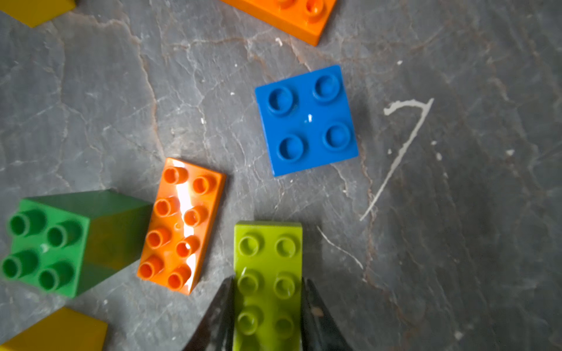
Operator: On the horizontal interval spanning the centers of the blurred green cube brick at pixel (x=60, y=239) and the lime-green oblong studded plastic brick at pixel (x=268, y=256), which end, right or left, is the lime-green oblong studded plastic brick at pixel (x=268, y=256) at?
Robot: Right
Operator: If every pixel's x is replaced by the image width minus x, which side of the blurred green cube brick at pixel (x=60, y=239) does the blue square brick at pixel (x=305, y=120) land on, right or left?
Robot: Left
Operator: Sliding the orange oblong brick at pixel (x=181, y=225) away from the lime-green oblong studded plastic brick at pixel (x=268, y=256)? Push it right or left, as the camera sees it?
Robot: Left
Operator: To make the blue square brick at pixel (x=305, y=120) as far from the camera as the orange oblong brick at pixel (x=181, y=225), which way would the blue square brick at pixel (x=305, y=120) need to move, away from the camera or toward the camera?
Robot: Away from the camera
